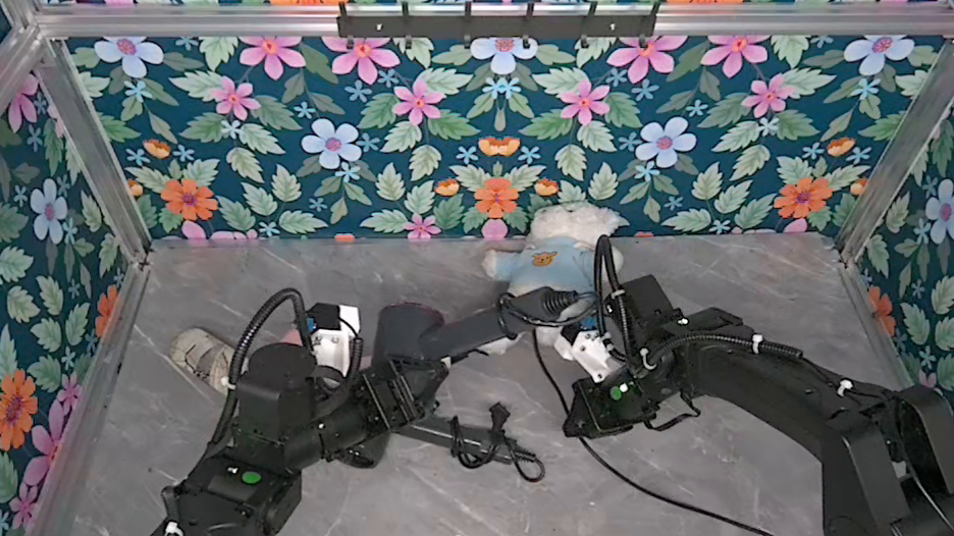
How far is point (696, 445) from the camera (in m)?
0.994
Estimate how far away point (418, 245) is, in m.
1.246
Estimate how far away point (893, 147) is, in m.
1.109
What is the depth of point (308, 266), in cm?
119.0
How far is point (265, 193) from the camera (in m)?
1.187
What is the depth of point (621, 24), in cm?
93.5
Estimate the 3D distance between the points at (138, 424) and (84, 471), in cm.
8.8
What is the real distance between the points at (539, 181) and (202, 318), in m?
0.562
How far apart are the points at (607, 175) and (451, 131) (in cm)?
25.7
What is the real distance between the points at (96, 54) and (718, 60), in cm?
83.9
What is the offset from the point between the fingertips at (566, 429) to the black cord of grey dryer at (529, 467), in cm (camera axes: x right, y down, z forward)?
-4.5, 5.1, 1.8
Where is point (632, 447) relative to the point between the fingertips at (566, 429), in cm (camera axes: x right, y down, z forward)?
9.5, 3.2, 4.8
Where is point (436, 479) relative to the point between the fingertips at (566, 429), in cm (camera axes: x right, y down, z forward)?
-16.4, 6.8, 2.1
